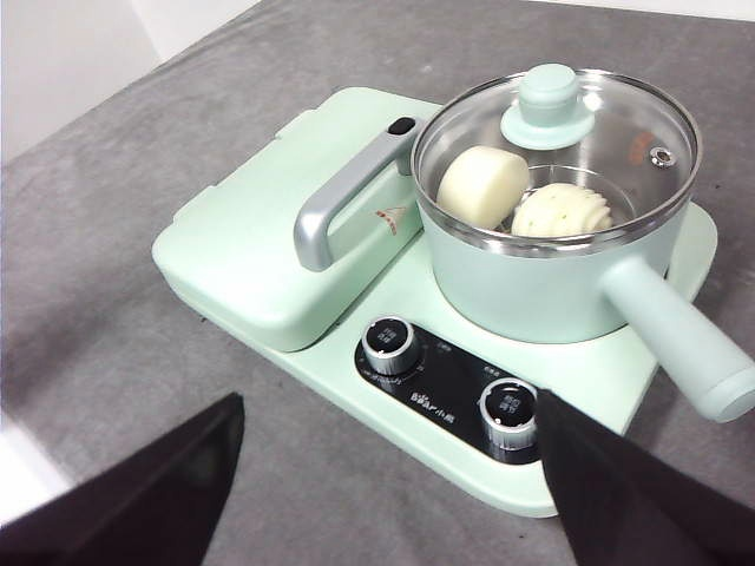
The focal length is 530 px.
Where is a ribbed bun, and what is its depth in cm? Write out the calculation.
Location: (563, 212)
Edge pixels: (516, 211), (610, 208)
Apparent size = sqrt((610 - 516)**2 + (211 - 208)**2) = 94 px
True size ~ 5.3 cm
Depth = focal length * true size / apparent size = 530 * 5.3 / 94 = 29.9 cm
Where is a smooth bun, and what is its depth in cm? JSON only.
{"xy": [483, 184], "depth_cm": 33.1}
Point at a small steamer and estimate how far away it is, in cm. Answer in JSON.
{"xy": [555, 277], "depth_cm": 27.9}
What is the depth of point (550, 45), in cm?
65.7
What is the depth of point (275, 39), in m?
0.828
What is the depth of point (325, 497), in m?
0.346
